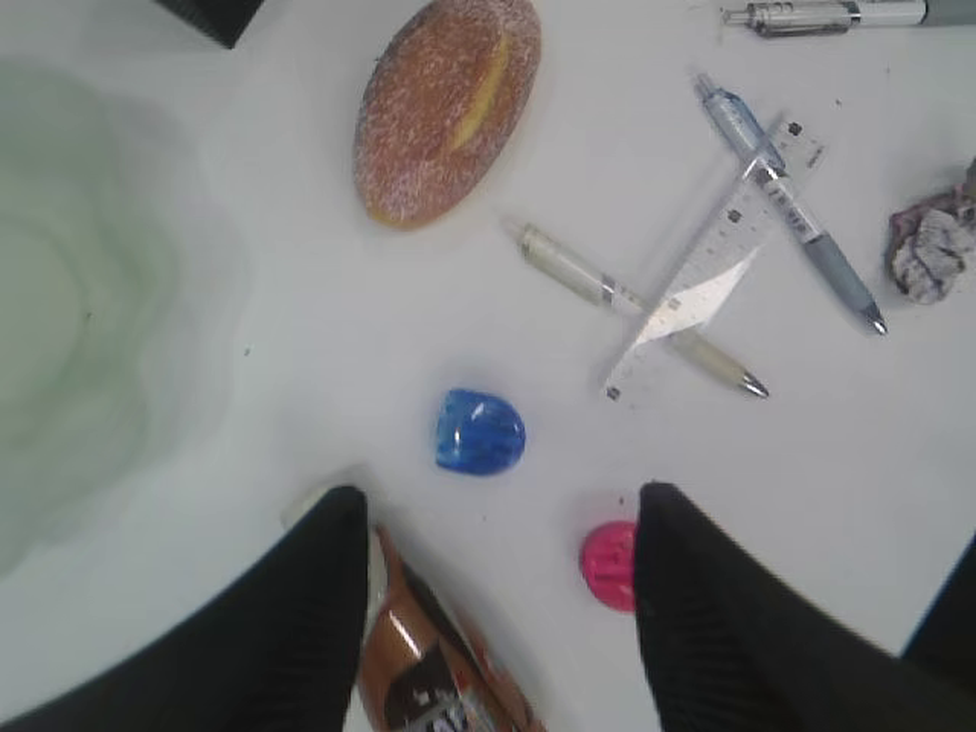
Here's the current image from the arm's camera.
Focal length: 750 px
Please estimate how far the bread at x=449, y=87 lies ahead of the gripper tips along its pointing axis.
=> 21.6 cm
In the picture from the camera on the wrist, what's the up/down difference between the bread at x=449, y=87 and the gripper's direction line?
=> Up by 5.9 cm
Relative to the hand, does the bread at x=449, y=87 fall on the left or right?
=> Left
